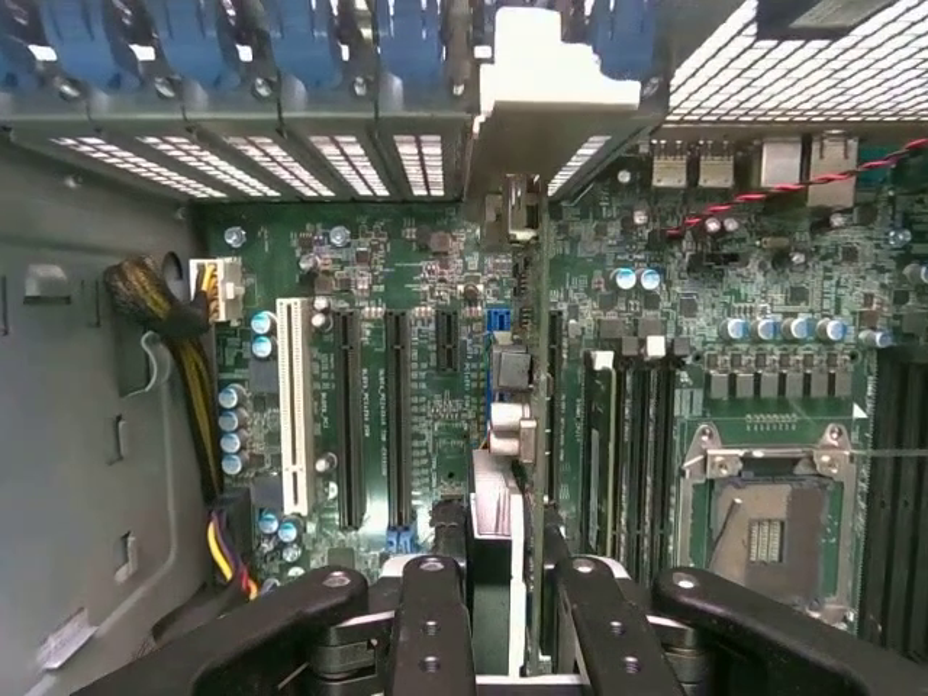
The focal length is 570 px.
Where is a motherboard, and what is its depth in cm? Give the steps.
Pixel: (711, 347)
Edge pixels: (216, 347), (874, 394)
Size in the image = sqrt((874 - 216)^2 + (394 - 347)^2) = 660 px
Real size: about 27.6 cm
Depth = focal length * real size / size in the image = 570 * 27.6 / 660 = 23.8 cm
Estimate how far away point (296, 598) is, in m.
0.095
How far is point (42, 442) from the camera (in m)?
0.145
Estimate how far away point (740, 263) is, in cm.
23.1
